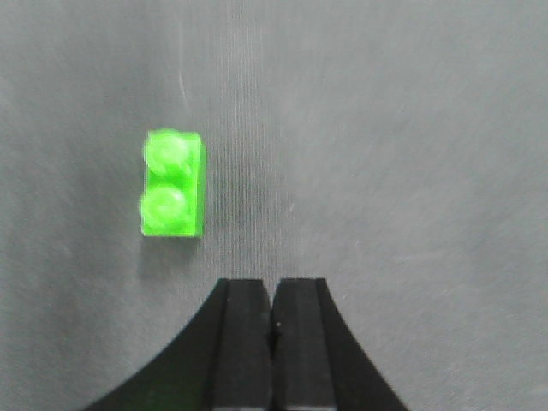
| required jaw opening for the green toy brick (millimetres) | 39 |
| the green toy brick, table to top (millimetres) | 50 |
